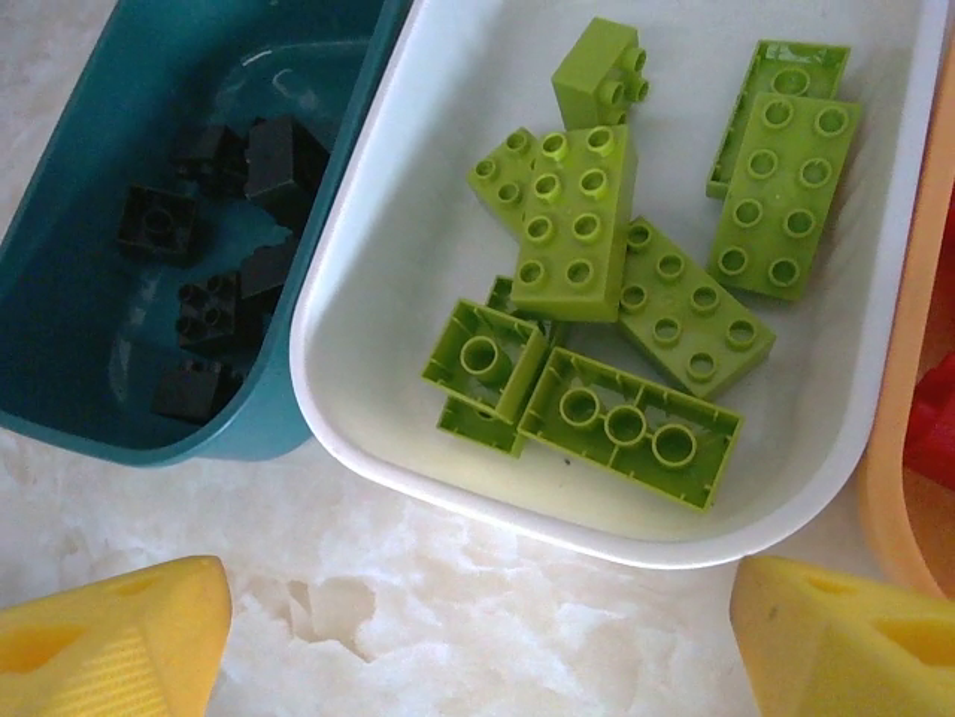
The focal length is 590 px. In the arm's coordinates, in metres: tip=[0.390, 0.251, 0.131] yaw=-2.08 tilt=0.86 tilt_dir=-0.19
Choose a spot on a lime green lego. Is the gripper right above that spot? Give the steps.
Lime green lego: at (797, 138)
Going straight down, the gripper lands at: (599, 582)
Offset right in the picture ≈ 0.079 m
Offset up in the picture ≈ 0.135 m
Picture right, in the arm's axes = (cos(yaw), sin(yaw)) = (cos(-2.08), sin(-2.08)) = (-0.487, -0.873)
Picture up, in the arm's axes = (-sin(yaw), cos(yaw)) = (0.873, -0.487)
Move = offset right × picture right + offset up × picture up = 0.079 × (-0.487, -0.873) + 0.135 × (0.873, -0.487) = (0.079, -0.135) m
Goal = tip + move = (0.390, 0.251) + (0.079, -0.135) = (0.469, 0.116) m
Length of the move = √(0.079² + (-0.135)²) = 0.156 m
Lined up (within 0.02 m)? 0.156 ≥ 0.02, so no
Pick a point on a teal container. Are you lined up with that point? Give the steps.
Teal container: at (87, 314)
Going straight down, the gripper lands at: (599, 582)
Offset right in the picture ≈ -0.233 m
Offset up in the picture ≈ 0.123 m
Picture right, in the arm's axes = (cos(yaw), sin(yaw)) = (cos(-2.08), sin(-2.08)) = (-0.487, -0.873)
Picture up, in the arm's axes = (-sin(yaw), cos(yaw)) = (0.873, -0.487)
Move = offset right × picture right + offset up × picture up = -0.233 × (-0.487, -0.873) + 0.123 × (0.873, -0.487) = (0.221, 0.144) m
Goal = tip + move = (0.390, 0.251) + (0.221, 0.144) = (0.611, 0.395) m
Length of the move = √(0.221² + 0.144²) = 0.264 m
Lined up (within 0.02 m)? 0.264 ≥ 0.02, so no
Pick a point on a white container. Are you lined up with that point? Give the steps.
White container: at (409, 245)
Going straight down, the gripper lands at: (599, 582)
Offset right in the picture ≈ -0.061 m
Offset up in the picture ≈ 0.125 m
Picture right, in the arm's axes = (cos(yaw), sin(yaw)) = (cos(-2.08), sin(-2.08)) = (-0.487, -0.873)
Picture up, in the arm's axes = (-sin(yaw), cos(yaw)) = (0.873, -0.487)
Move = offset right × picture right + offset up × picture up = -0.061 × (-0.487, -0.873) + 0.125 × (0.873, -0.487) = (0.139, -0.008) m
Goal = tip + move = (0.390, 0.251) + (0.139, -0.008) = (0.529, 0.243) m
Length of the move = √(0.139² + (-0.008)²) = 0.139 m
Lined up (within 0.02 m)? 0.139 ≥ 0.02, so no
